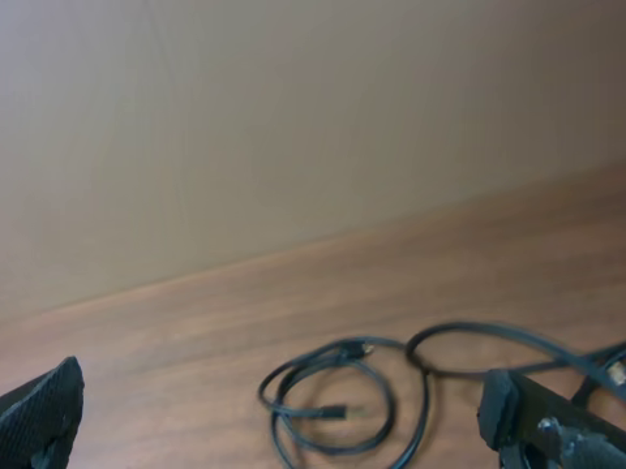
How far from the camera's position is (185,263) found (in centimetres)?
67.7

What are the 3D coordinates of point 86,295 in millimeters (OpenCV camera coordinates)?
(-393, 105, 709)

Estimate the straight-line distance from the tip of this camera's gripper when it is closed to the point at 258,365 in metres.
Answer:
0.343

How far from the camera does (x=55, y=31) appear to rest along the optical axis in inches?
20.93

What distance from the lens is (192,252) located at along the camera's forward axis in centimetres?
66.8

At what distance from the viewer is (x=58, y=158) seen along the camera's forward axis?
24.02 inches

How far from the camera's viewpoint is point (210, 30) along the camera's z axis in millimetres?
531

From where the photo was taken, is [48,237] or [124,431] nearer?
[124,431]

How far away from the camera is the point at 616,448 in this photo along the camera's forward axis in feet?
0.210

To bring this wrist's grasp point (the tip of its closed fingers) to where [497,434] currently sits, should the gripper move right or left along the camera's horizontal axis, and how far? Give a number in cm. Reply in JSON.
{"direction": "right", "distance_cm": 4.6}

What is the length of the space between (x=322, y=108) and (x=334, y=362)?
1.115ft

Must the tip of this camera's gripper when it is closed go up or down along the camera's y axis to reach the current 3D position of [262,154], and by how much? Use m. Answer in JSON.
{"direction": "up", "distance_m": 0.149}

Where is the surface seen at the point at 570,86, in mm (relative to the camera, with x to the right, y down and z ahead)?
(325, -188, 551)

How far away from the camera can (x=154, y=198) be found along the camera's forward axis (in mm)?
633

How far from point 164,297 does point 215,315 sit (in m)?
0.138

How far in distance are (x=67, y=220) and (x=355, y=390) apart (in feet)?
1.785

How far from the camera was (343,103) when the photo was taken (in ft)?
1.862

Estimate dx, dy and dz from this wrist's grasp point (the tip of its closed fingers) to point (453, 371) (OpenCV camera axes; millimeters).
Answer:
(116, 74, 246)

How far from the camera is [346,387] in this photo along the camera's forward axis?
1.180ft

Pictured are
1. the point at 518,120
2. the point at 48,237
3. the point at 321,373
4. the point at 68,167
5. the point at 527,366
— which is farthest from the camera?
the point at 48,237

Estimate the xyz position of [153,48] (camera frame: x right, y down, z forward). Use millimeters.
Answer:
(-210, -245, 541)

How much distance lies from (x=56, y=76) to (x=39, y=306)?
40.7cm

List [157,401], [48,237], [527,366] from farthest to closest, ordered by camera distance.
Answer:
1. [48,237]
2. [157,401]
3. [527,366]

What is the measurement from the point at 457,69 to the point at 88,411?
0.591m

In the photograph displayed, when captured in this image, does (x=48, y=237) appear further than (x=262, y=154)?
Yes

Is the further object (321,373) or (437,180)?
(437,180)

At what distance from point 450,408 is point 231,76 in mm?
465
